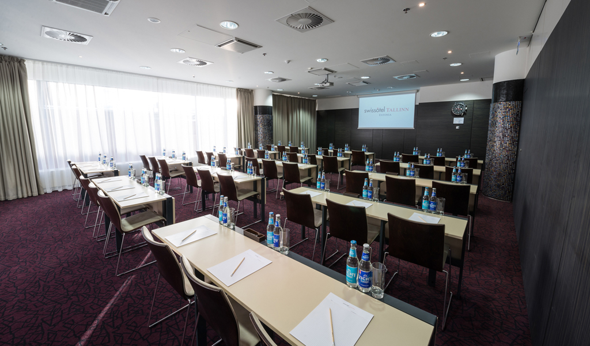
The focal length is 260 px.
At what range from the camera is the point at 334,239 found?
3.78 m

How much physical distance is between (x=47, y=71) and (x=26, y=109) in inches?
41.8

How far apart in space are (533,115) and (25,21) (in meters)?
7.33

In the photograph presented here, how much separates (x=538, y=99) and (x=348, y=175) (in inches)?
102

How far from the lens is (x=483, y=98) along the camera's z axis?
8.96m

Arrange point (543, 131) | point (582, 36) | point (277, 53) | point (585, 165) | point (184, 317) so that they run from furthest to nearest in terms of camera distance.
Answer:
1. point (277, 53)
2. point (543, 131)
3. point (184, 317)
4. point (582, 36)
5. point (585, 165)

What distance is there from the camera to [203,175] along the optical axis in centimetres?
448

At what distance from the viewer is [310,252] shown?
336 centimetres

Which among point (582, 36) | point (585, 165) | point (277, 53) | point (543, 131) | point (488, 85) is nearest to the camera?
point (585, 165)

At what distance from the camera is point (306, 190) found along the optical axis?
3439 mm

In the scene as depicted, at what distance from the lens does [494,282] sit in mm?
2762

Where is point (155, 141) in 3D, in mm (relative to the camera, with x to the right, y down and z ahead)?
(-4461, -1003, 8328)

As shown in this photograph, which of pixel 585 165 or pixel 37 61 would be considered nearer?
pixel 585 165

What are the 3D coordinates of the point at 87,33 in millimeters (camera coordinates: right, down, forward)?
(-3372, -2268, 4234)

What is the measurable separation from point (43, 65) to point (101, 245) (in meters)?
5.40

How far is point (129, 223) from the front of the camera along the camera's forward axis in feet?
10.3

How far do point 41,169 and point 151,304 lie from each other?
630 centimetres

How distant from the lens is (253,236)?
1996 millimetres

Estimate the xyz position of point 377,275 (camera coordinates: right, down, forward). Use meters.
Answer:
(0.43, 0.53, 1.36)

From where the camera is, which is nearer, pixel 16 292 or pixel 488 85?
pixel 16 292

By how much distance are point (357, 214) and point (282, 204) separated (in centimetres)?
306

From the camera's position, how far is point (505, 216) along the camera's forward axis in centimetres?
470
